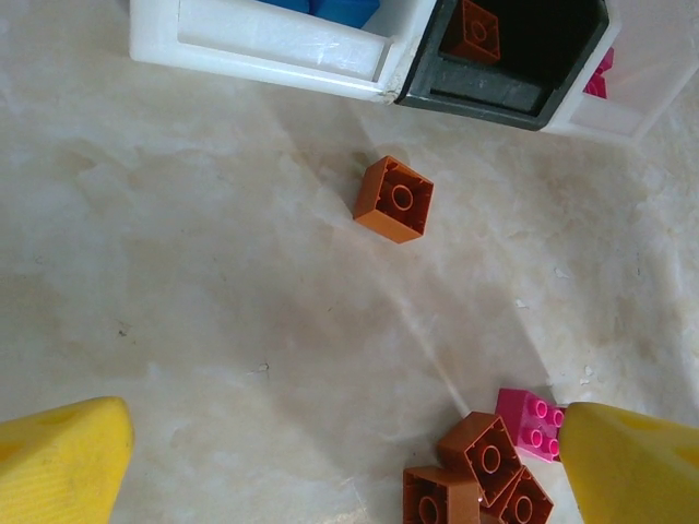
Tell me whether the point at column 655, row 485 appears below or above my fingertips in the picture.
Below
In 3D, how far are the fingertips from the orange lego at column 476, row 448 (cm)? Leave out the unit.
15
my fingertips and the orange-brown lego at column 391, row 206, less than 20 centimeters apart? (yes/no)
Yes
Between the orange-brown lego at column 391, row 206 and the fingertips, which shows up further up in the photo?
The orange-brown lego at column 391, row 206
